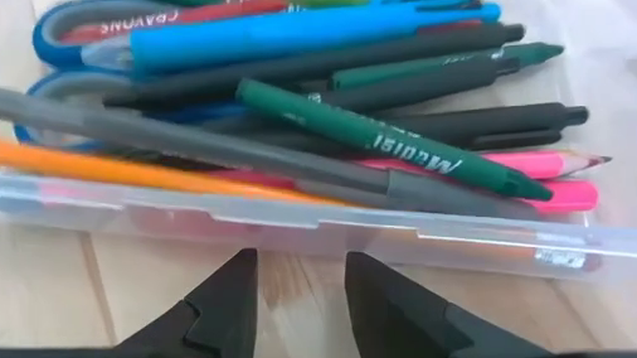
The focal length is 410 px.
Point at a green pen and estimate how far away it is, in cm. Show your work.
Position in the image: (348, 127)
Edge pixels: (237, 90), (552, 196)
Apparent size = √((552 - 237)² + (196 - 90)²) = 332 px
Actual size ≈ 9.9 cm
Depth = focal length × actual size / apparent size = 410 × 9.9 / 332 = 12.2 cm
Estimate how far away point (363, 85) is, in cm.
13.5
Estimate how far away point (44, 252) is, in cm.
13.0
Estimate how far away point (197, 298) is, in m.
0.08
